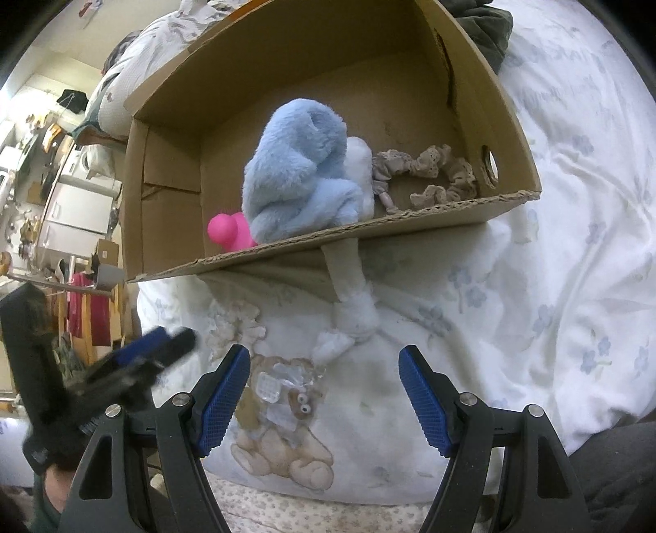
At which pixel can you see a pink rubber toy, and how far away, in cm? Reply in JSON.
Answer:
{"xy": [230, 236], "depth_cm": 20.4}

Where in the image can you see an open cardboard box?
(410,224)

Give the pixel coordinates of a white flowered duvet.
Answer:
(554,246)

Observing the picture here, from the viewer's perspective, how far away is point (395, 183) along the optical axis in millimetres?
167

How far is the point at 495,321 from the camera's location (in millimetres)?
133

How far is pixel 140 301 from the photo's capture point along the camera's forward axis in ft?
1.059

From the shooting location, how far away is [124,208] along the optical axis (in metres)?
0.170

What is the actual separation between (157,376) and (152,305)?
0.739 feet

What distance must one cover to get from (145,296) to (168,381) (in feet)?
0.449

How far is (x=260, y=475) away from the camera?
0.192 m

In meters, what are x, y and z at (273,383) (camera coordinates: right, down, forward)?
(-0.041, 0.078, 0.184)

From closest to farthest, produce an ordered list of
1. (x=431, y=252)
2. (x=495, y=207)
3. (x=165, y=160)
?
(x=495, y=207) → (x=431, y=252) → (x=165, y=160)

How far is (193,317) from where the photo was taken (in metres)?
0.250

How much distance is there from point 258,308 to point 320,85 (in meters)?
0.219

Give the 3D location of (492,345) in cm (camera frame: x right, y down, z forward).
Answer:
(10.4, 3.8, 13.1)

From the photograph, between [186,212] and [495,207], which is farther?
[186,212]

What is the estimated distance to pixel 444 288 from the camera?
15.2 cm

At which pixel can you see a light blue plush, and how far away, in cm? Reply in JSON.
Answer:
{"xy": [299, 181], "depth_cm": 10.0}

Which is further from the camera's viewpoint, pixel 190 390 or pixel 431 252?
pixel 190 390

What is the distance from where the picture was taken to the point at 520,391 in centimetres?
11.5

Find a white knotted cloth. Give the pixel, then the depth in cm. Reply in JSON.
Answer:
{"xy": [353, 316], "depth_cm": 14.9}

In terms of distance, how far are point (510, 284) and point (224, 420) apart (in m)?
0.171
